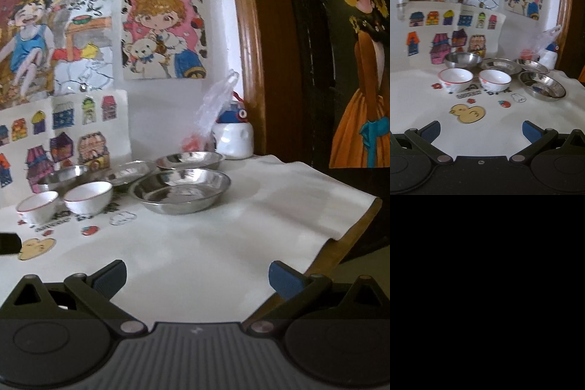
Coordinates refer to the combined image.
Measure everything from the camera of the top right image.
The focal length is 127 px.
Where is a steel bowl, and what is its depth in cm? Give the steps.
Position in the image: (462, 59)
Endpoints: (444, 59), (481, 61)
Size in the image = √((481 − 444)² + (61 − 59)²) = 37 px
Physical size ≈ 11.9 cm
Distance from the camera = focal length × physical size / size in the image = 127 × 11.9 / 37 = 40.8 cm
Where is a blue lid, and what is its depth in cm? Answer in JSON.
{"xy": [552, 48], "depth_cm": 53.1}
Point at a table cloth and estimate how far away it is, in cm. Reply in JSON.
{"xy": [412, 106], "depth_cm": 24.9}
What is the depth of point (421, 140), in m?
0.074
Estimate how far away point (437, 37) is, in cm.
39.2
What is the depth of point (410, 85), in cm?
31.8
